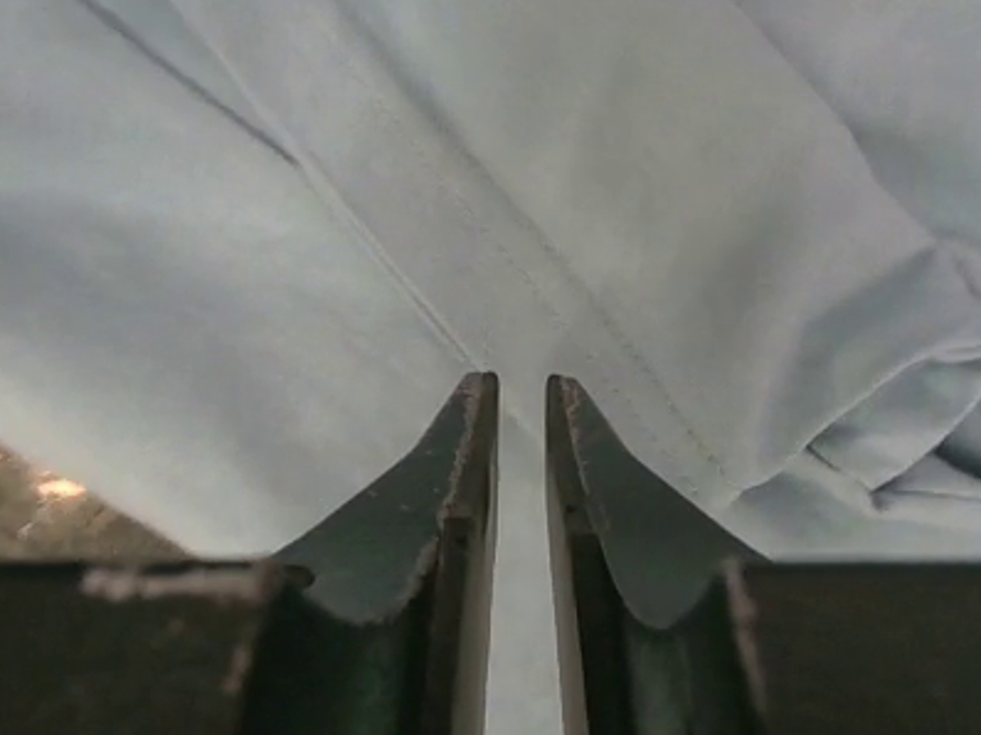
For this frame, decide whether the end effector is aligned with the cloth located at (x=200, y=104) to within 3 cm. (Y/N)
N
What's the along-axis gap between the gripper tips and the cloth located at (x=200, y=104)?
That'd be 2.7 in.
